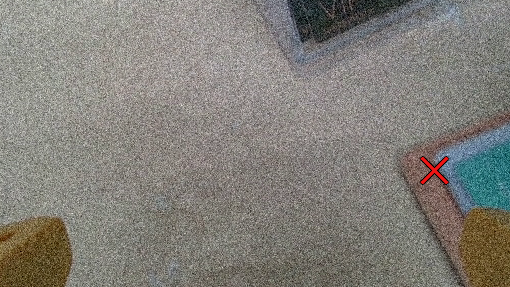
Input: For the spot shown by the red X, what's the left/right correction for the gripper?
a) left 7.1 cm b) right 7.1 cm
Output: b
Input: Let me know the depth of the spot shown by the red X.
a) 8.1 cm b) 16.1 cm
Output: b
